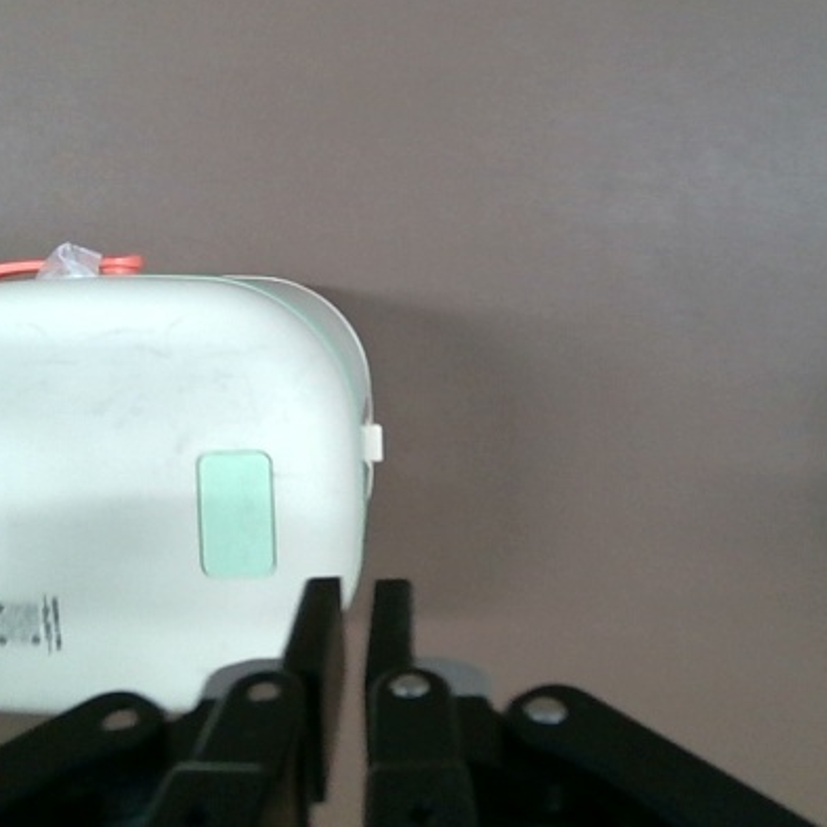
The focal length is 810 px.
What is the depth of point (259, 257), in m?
0.459
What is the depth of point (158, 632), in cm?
28.6
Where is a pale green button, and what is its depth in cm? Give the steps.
Position in the image: (236, 515)
Edge pixels: (233, 450), (239, 578)
Span in pixels = √((239 − 233)² + (578 − 450)²) = 128 px
Actual span ≈ 4.6 cm
Distance = focal length × actual span ÷ span in pixels = 810 × 4.6 ÷ 128 = 29.1 cm
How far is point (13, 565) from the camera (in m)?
0.282
